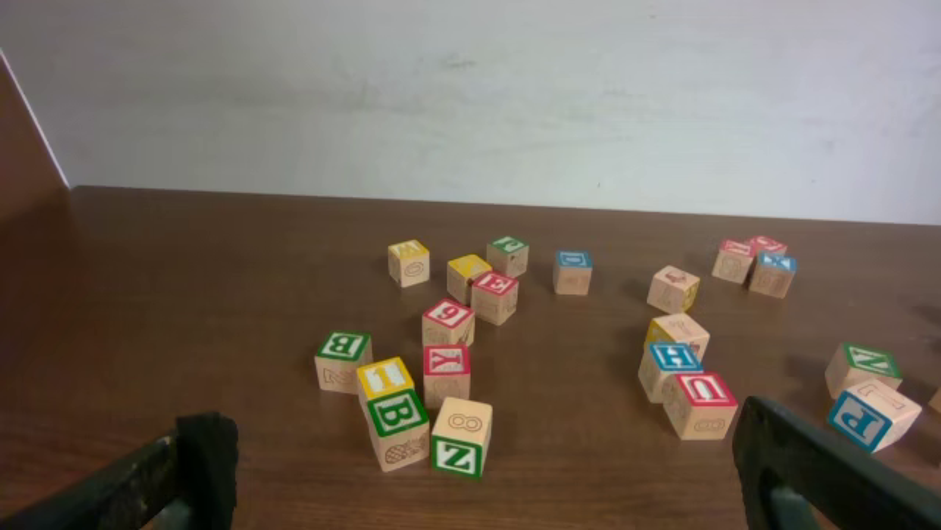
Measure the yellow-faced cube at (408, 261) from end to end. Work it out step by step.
True size ≈ 4.0 cm
Opposite edges: (408, 242), (408, 284)
Size in pixels = 284 - 242 = 42 px
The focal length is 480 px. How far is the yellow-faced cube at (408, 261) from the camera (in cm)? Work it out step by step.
Distance = focal length · true size / size in pixels = 480 · 4.0 / 42 = 45.7 cm
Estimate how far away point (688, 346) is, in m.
0.34
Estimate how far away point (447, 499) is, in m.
0.27
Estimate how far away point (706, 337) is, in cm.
35.0
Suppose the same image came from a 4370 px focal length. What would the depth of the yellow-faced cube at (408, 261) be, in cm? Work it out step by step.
Distance = focal length · true size / size in pixels = 4370 · 4.0 / 42 = 416.2 cm
